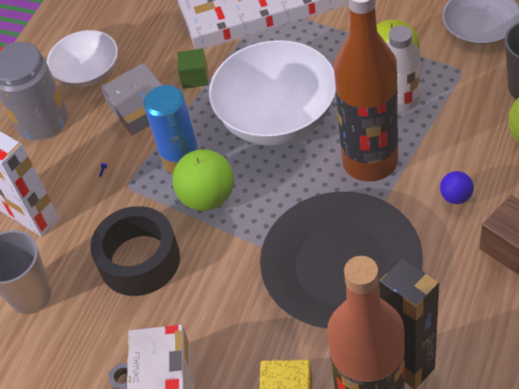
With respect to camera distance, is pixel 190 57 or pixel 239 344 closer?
pixel 239 344

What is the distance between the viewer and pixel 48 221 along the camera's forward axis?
131.2 centimetres

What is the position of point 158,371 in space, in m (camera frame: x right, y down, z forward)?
(-0.113, 0.198, 1.089)

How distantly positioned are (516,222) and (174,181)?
17.07 inches

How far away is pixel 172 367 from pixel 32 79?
0.473 metres

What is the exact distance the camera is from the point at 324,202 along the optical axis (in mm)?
1271

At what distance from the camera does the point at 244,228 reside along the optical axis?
1.284 meters

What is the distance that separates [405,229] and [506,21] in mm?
404

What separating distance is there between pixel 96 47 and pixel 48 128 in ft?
0.572

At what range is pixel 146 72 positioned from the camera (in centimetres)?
143.4

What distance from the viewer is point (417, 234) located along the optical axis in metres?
1.220

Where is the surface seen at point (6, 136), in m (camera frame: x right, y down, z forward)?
(-0.313, -0.072, 1.209)

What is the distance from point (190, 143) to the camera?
1308mm

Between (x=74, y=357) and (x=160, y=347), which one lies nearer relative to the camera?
(x=160, y=347)

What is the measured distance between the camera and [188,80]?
4.693 feet

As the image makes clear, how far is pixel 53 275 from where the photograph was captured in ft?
4.191

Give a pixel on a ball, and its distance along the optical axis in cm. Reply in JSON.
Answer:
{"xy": [456, 187], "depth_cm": 123.3}

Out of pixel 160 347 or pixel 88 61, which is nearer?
pixel 160 347
